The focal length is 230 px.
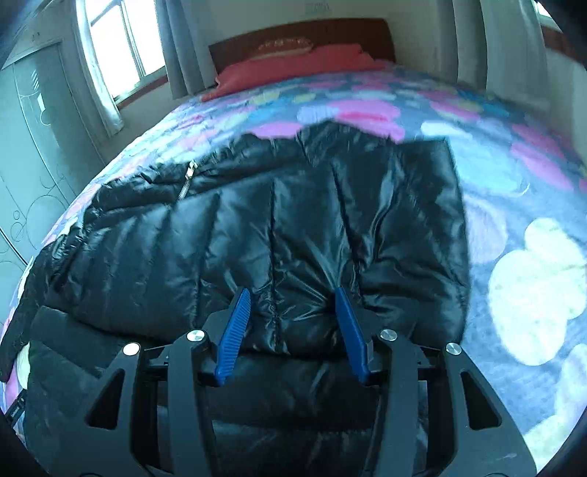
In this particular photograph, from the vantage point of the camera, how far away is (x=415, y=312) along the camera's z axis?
9.8cm

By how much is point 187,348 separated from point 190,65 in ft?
5.732

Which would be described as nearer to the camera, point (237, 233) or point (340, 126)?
point (237, 233)

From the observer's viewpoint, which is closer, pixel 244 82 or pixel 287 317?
pixel 287 317

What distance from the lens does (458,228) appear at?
11.7 cm

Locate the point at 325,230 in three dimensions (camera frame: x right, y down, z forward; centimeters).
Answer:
(2.0, -0.4, 14.1)

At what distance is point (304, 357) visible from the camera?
0.102 metres

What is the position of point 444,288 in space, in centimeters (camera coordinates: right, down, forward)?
(8.1, 2.7, 9.9)

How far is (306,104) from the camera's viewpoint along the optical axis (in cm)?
44.0

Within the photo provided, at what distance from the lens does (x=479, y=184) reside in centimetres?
17.2

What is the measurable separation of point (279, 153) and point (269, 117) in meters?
0.266

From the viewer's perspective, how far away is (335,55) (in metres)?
0.880

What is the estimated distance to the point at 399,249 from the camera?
0.120m

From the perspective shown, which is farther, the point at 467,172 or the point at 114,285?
the point at 467,172

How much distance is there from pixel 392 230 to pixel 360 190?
0.041m

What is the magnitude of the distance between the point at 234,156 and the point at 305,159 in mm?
84

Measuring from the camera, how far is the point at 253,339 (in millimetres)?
110

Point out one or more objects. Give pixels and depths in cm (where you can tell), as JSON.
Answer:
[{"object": "dark headboard", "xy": [301, 33]}, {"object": "red pillow", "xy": [293, 62], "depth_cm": 89.4}, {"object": "curtained window", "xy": [117, 48]}]
